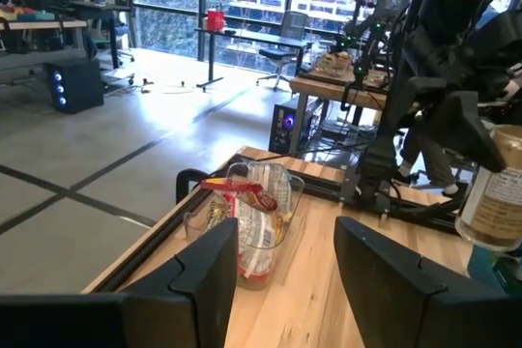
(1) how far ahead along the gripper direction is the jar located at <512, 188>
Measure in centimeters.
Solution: 15.5 cm
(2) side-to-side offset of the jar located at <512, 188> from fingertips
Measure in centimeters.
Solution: Right by 20.8 cm
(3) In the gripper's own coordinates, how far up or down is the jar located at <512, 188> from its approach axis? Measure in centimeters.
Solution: Down by 4.7 cm
